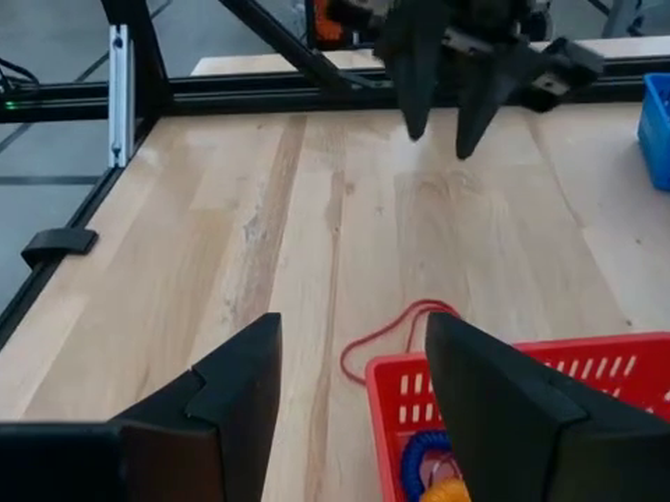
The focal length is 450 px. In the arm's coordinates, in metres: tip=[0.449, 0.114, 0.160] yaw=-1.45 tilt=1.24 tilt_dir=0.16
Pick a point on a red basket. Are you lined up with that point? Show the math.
Red basket: pixel (646, 368)
Going straight down, the gripper lands: below the picture
Gap right in the picture ≈ 0.144 m
Gap up in the picture ≈ 0.062 m
Picture right, in the arm's axes = (cos(yaw), sin(yaw)) = (cos(-1.45), sin(-1.45)) = (0.121, -0.993)
Picture up, in the arm's axes = (-sin(yaw), cos(yaw)) = (0.993, 0.121)
Move = gap right × picture right + gap up × picture up = 0.144 × (0.121, -0.993) + 0.062 × (0.993, 0.121) = (0.079, -0.135) m
New position = tip + move = (0.449, 0.114) + (0.079, -0.135) = (0.528, -0.021) m
Distance to move = √(0.079² + (-0.135)²) = 0.156 m
Lined up (within 0.02 m)? 0.156 ≥ 0.02, so no
